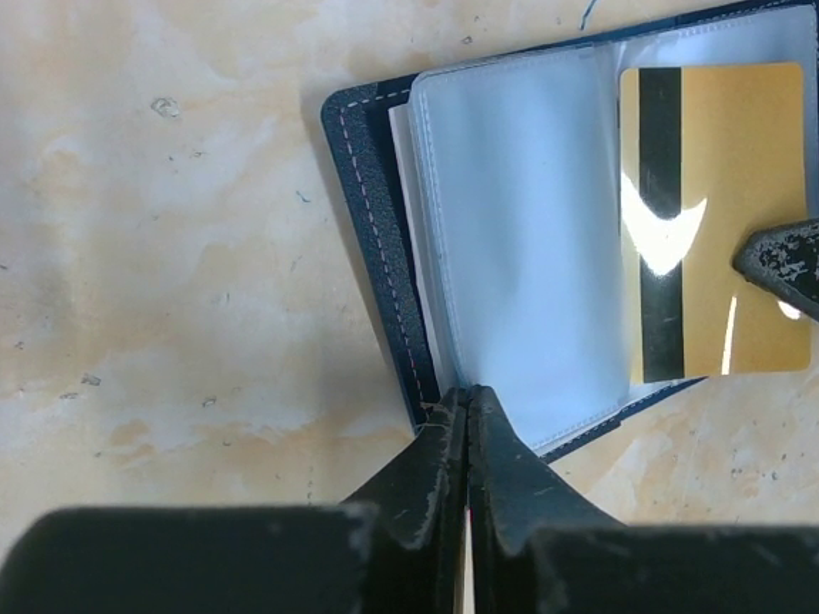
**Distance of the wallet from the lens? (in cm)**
13.2cm

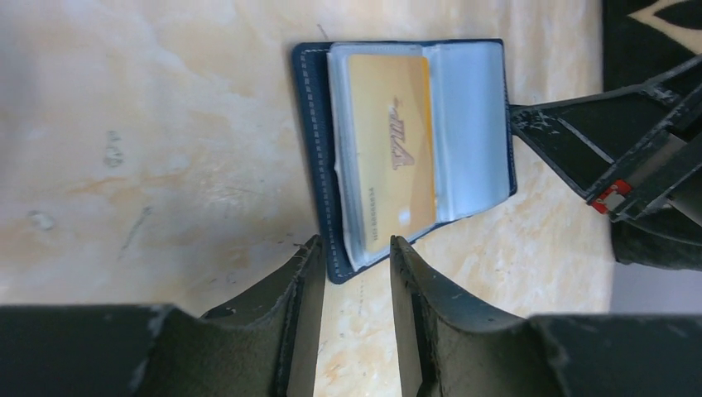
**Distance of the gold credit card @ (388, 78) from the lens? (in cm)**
16.1cm

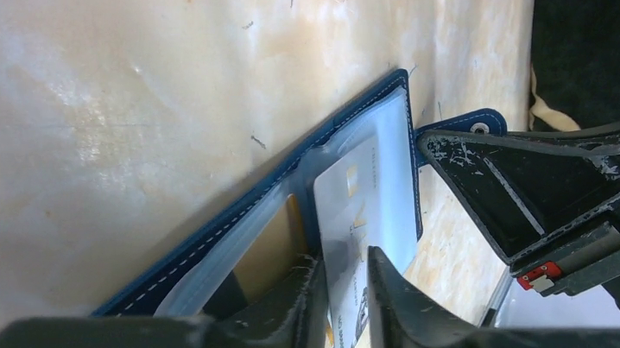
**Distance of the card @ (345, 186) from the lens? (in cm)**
14.6cm

